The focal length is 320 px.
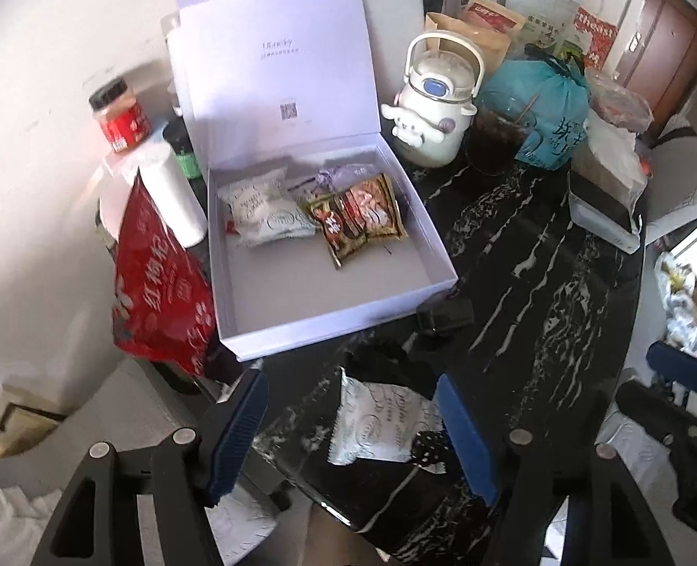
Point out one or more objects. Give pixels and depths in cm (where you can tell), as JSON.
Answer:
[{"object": "open box", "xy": [326, 284], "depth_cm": 38.2}, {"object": "red bag", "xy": [163, 284], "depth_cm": 26.1}, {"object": "white snack packet", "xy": [383, 429]}]

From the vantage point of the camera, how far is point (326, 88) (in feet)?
1.232

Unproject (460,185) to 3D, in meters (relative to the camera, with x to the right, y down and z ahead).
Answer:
(0.183, -0.162, 0.480)

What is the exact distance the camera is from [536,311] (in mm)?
385

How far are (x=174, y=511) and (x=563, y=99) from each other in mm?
656

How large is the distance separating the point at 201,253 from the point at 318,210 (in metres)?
0.171

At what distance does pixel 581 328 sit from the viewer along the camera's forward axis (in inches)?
14.69

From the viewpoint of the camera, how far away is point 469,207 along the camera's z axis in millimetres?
461

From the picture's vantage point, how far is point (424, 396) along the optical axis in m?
0.338

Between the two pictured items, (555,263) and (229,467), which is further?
(555,263)

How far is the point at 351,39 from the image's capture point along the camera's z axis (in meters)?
0.337

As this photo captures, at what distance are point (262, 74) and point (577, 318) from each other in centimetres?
56.5

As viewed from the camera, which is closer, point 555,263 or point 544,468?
point 544,468

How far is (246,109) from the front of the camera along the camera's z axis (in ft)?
1.190

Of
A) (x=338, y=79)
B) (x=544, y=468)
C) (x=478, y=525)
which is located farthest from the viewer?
(x=338, y=79)

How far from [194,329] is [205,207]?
0.207 m

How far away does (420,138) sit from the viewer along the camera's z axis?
1.371ft

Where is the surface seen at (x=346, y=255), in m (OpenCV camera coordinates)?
(-0.002, -0.035, 0.394)
